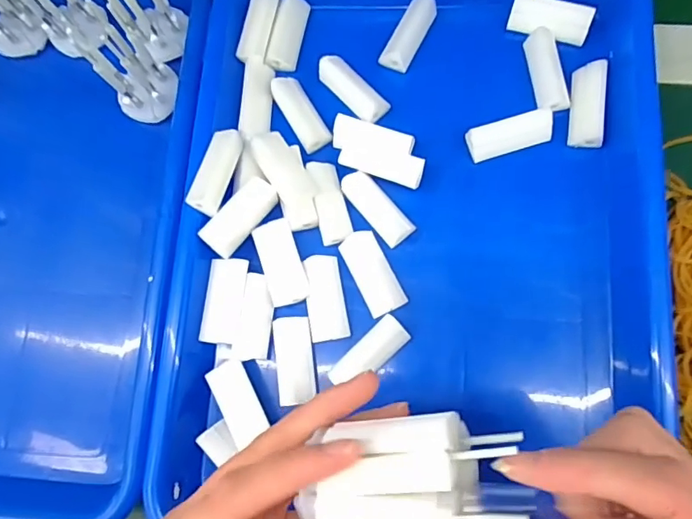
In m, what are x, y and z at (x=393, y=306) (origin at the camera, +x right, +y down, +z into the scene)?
(0.026, 0.026, 0.271)

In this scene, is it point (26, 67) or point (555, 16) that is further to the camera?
point (26, 67)

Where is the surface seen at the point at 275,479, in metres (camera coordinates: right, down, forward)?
(-0.023, 0.071, 0.162)

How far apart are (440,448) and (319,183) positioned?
167 mm

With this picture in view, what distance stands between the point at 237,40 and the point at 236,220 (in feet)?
0.379

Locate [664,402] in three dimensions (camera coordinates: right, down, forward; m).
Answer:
(0.148, 0.066, 0.230)

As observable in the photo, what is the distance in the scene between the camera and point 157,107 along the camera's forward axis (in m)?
0.313

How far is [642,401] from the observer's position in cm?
23.8

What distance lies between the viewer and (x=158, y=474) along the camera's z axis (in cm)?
24.9

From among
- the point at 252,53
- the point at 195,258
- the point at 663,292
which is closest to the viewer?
the point at 663,292

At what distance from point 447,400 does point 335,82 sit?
0.623 feet

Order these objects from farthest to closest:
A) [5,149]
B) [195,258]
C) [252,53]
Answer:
[5,149] > [252,53] > [195,258]

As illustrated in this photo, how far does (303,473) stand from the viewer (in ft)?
0.527

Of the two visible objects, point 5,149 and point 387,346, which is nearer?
point 387,346

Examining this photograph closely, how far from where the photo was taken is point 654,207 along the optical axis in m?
0.245

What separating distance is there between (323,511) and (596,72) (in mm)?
263

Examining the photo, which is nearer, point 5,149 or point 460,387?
point 460,387

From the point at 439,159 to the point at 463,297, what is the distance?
0.081 m

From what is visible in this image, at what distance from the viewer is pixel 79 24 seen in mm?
322

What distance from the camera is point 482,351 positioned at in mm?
263

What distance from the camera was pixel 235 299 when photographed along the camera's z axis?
0.273 meters

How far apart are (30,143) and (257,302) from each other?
7.78 inches

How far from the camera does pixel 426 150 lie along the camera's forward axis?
0.291 metres
